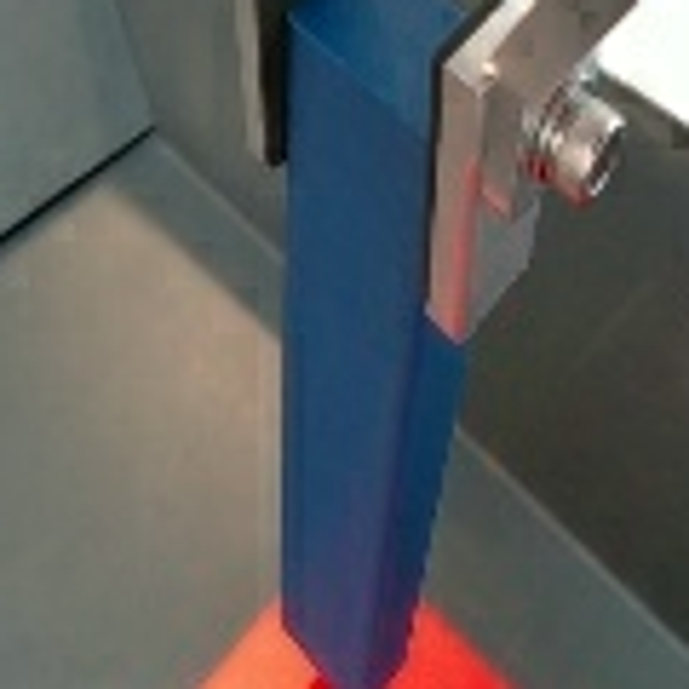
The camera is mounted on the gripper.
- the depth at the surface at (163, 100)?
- The surface at (163, 100) has a depth from the camera of 54.2 centimeters.
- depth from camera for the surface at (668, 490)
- Relative to the camera, the surface at (668, 490) sits at a depth of 37.6 centimeters.
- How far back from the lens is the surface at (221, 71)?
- The depth of the surface at (221, 71) is 49.1 centimeters.
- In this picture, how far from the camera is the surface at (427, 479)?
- The camera is separated from the surface at (427, 479) by 18.5 centimeters.
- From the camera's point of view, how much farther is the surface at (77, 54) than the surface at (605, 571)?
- Subtracting the depth of the surface at (605, 571) from that of the surface at (77, 54) gives 12.6 centimeters.
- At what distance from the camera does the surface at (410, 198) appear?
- The z-distance from the camera to the surface at (410, 198) is 13.3 centimeters.
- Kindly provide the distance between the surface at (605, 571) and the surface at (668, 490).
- The estimated distance from the surface at (668, 490) to the surface at (605, 571) is 4.8 centimeters.
